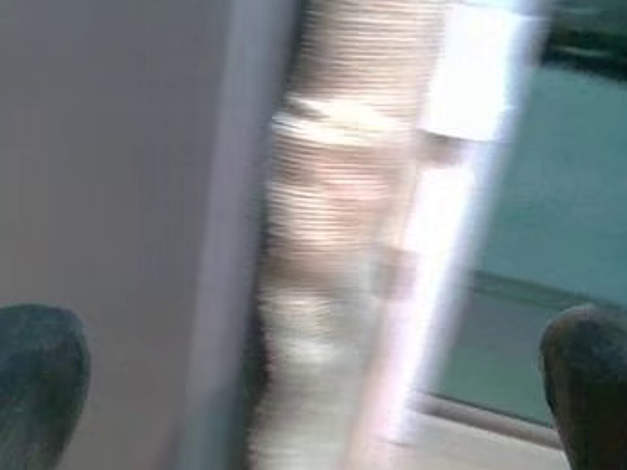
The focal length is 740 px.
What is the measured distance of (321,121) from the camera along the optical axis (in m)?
0.229

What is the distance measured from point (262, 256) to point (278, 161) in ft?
0.111

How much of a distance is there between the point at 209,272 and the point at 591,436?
0.182m

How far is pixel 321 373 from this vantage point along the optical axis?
0.256 metres

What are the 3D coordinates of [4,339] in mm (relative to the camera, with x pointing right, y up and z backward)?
(-34, -11, -77)

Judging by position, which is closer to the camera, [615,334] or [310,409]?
[615,334]

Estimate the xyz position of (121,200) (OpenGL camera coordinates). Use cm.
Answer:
(-6.8, 1.2, -25.6)

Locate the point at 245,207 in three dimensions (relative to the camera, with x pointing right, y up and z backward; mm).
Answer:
(-23, 9, -244)

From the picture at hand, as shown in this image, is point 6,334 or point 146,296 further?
point 146,296

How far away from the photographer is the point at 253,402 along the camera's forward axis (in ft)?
0.888

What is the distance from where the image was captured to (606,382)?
87 mm

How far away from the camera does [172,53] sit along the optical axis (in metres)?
0.234

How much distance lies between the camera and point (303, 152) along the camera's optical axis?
0.759 ft

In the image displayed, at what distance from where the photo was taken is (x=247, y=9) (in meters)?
0.223

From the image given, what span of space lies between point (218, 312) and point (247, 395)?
0.034m

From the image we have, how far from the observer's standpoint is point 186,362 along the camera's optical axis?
0.273 meters

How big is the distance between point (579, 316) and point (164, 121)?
0.174 meters

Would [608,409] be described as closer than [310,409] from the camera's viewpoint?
Yes

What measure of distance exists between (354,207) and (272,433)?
0.293ft

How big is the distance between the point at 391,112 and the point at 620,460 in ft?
0.548

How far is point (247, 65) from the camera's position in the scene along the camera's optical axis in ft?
0.750
